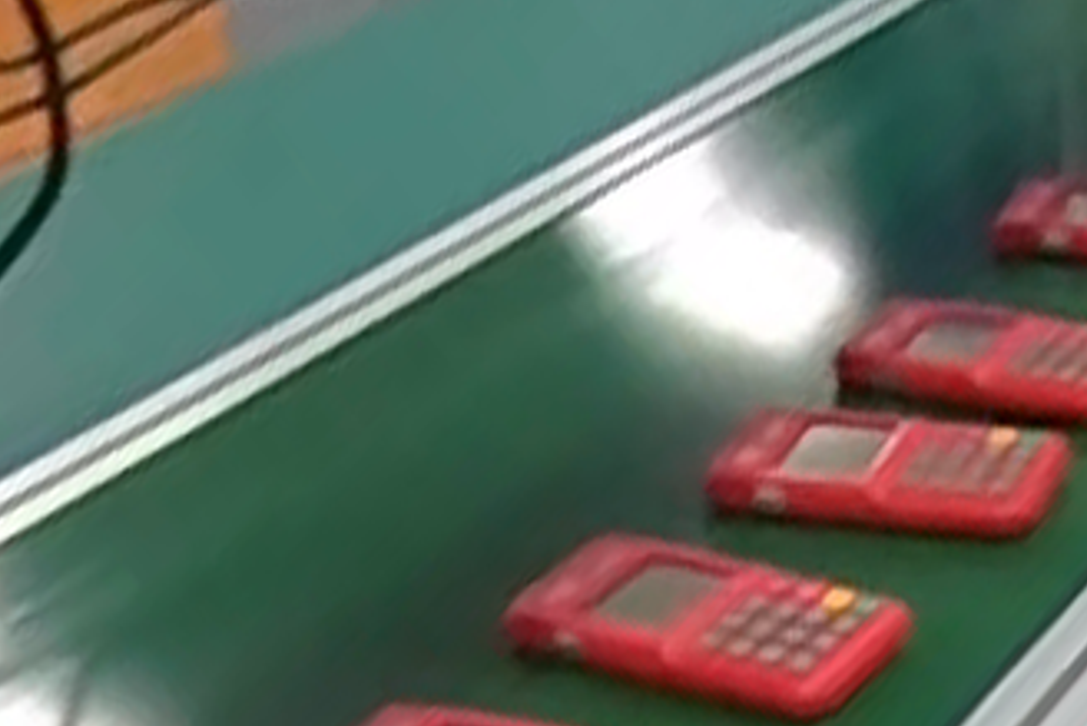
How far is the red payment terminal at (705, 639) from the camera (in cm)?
85.4
